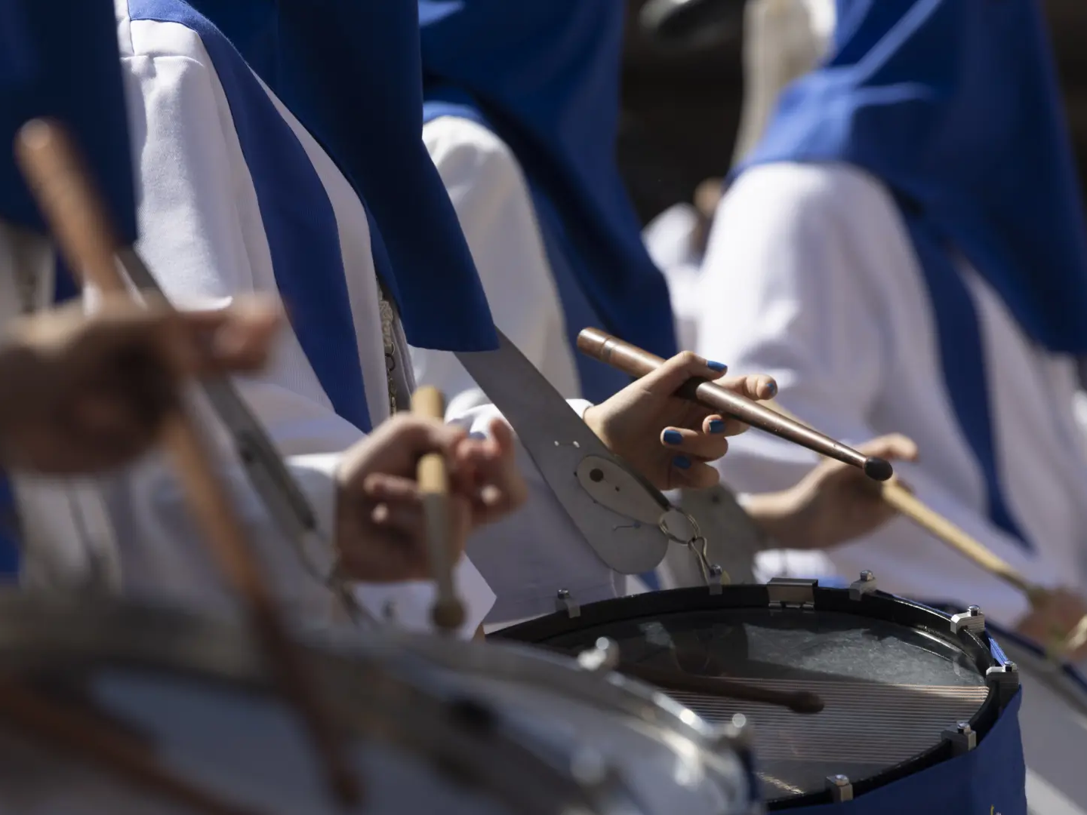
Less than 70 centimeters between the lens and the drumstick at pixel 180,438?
No
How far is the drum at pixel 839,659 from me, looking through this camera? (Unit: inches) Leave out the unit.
73.1
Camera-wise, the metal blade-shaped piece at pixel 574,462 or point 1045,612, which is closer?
metal blade-shaped piece at pixel 574,462
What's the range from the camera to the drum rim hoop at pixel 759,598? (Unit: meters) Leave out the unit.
1.935
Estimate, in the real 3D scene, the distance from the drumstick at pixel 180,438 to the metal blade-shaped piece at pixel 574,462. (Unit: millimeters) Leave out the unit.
821
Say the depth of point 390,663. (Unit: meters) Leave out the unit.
1.316
